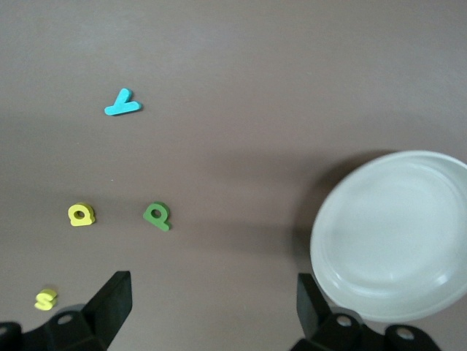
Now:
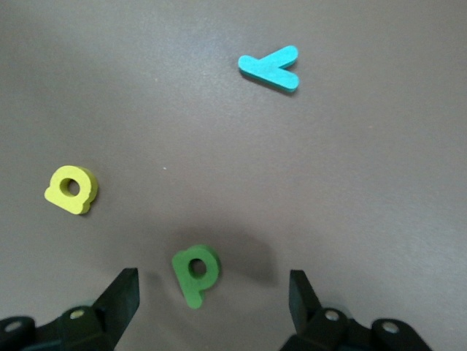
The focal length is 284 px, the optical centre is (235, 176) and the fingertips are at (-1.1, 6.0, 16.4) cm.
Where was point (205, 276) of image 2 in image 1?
[162, 214]
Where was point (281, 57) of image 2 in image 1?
[122, 97]
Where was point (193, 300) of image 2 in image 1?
[164, 227]
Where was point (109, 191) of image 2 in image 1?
[97, 205]
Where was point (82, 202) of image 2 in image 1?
[89, 217]
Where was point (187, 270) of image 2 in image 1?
[152, 216]
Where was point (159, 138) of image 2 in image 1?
[99, 168]
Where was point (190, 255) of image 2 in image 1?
[149, 210]
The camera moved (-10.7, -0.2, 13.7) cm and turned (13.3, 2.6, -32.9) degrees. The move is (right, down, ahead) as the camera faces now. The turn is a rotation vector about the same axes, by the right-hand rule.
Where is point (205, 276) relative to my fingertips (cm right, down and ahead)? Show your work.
In image 1: (162, 214)
Lens distortion: small
With the camera's turn undone = (162, 214) rotated by (-13.3, -2.6, 32.9) degrees = (117, 228)
Shift in x = 117 - 205 = -88 px
Pixels from centre = 117 - 235 = -118 px
Depth = (focal length · move right - pixels from centre · move ahead) / shift = (284 · (-10.7) - (-118) · 13.7) / (-88) = (-3038.8 - (-1616.6)) / (-88) = -1422.2 / (-88) = 16.2 cm
Right of the camera = (x - centre x) · depth / focal length = (205 - 235) · 16.2 / 284 = -1.7 cm
Down from the camera = (y - centre y) · depth / focal length = (276 - 176) · 16.2 / 284 = 5.7 cm
Offset = (right, down, depth) - fingertips = (-1.7, 5.7, 16.2) - (-1.1, 6.0, 16.4) = (-0.6, -0.3, -0.2) cm
If I closed now, would that point be between the fingertips? yes
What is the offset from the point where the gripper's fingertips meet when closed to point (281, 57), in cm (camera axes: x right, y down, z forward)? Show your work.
In image 1: (122, 97)
Lens distortion: small
With the camera's turn undone = (122, 97) rotated by (-13.3, -2.6, 32.9) degrees = (155, 111)
Shift in x = 155 - 281 = -126 px
Pixels from centre = 155 - 235 = -80 px
Depth = (focal length · move right - pixels from centre · move ahead) / shift = (284 · (-10.7) - (-80) · 13.7) / (-126) = (-3038.8 - (-1096)) / (-126) = -1942.8 / (-126) = 15.4 cm
Right of the camera = (x - centre x) · depth / focal length = (281 - 235) · 15.4 / 284 = 2.5 cm
Down from the camera = (y - centre y) · depth / focal length = (57 - 176) · 15.4 / 284 = -6.5 cm
Offset = (right, down, depth) - fingertips = (2.5, -6.5, 15.4) - (-1.1, 6.0, 16.4) = (3.6, -12.5, -1.0) cm
If I closed now, would that point be between the fingertips? no
